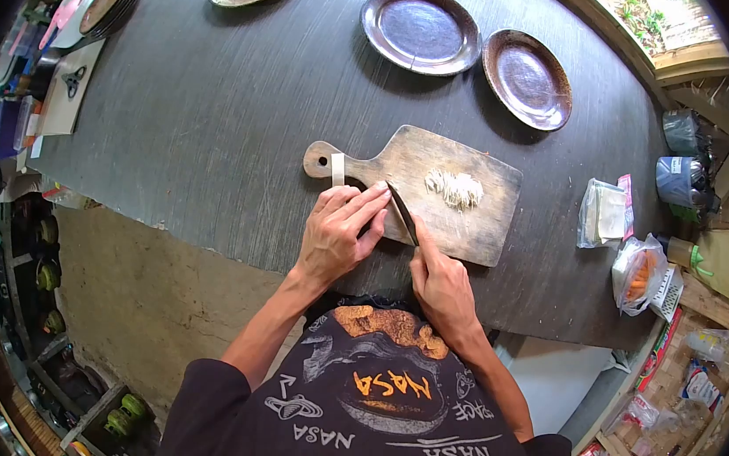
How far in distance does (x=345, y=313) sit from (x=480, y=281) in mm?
238

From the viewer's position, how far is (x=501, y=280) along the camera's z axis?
1.338ft

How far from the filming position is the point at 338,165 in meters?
0.352

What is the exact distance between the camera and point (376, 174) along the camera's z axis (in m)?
0.358

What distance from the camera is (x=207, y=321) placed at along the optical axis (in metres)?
1.357

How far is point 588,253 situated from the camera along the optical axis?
0.415 meters

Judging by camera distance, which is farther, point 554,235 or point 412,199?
point 554,235

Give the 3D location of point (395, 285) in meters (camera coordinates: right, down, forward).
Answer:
(0.047, 0.086, 0.397)

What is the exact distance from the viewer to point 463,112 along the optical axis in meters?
0.369

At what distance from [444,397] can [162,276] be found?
66.62 inches

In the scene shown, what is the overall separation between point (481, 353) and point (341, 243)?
23.8 cm

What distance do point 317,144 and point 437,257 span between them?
213 mm

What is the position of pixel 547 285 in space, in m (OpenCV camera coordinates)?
(0.348, 0.102, 0.419)

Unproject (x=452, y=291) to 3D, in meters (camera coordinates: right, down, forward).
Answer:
(0.108, 0.077, 0.311)

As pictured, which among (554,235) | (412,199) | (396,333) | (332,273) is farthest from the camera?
(554,235)

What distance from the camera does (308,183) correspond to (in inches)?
14.43

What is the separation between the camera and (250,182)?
36.2 centimetres

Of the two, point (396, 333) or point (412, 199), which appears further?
point (412, 199)

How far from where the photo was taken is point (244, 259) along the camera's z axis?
37.6cm

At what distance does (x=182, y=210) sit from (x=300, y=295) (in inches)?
9.36

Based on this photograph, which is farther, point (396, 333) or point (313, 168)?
point (313, 168)

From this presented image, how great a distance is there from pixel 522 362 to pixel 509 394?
34.3 cm

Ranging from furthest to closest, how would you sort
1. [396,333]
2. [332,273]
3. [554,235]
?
1. [554,235]
2. [332,273]
3. [396,333]
